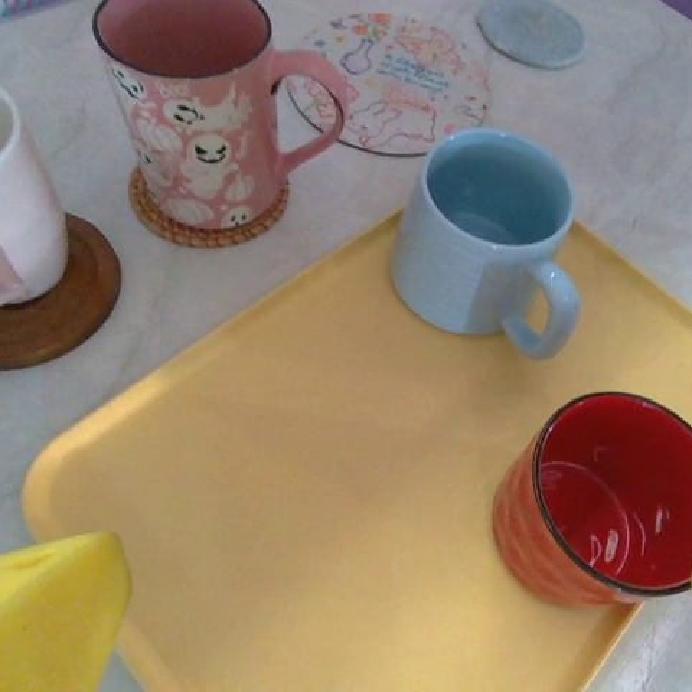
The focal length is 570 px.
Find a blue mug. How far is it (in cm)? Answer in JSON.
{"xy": [489, 215], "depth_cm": 40.1}
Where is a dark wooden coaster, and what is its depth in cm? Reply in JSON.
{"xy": [25, 335], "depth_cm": 31.6}
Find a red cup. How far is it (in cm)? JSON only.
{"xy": [610, 498], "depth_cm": 31.5}
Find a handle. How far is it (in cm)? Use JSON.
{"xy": [562, 299], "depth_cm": 30.0}
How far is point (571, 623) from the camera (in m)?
0.291
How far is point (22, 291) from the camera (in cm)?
30.5
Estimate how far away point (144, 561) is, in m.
0.276
